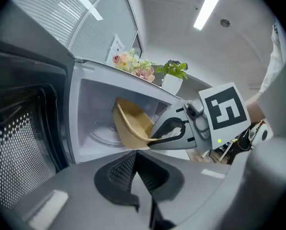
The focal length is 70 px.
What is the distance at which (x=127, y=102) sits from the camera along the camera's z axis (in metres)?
0.243

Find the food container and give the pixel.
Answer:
(131, 125)

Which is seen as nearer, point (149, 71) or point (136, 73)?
point (136, 73)

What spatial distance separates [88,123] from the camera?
25.7 centimetres

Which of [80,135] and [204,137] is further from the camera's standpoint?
[80,135]

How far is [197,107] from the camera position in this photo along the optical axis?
0.108 meters

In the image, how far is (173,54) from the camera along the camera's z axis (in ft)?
6.513

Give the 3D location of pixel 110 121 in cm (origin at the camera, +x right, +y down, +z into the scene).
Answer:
(-15.6, 3.0, 33.4)

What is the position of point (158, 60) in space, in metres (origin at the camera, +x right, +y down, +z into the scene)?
(0.547, -1.790, 2.090)

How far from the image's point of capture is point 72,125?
9.8 centimetres

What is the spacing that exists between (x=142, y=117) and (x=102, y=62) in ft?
3.035

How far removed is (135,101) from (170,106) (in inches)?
9.07

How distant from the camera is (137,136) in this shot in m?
0.137

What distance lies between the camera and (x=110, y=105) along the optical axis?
39.5cm

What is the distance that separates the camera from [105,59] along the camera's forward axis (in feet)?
2.431

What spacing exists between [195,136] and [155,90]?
0.139m

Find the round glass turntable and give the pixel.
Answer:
[99,135]

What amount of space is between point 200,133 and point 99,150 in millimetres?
232

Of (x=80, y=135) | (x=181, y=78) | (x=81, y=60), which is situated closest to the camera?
(x=81, y=60)
